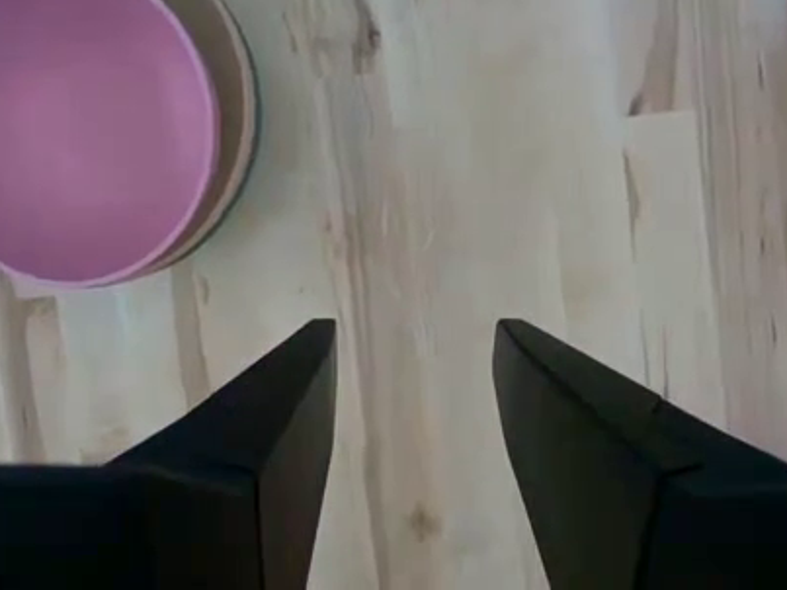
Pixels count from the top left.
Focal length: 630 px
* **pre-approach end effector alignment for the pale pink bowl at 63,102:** 14.6 cm left and 1.7 cm up
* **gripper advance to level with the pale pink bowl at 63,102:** 20.2 cm
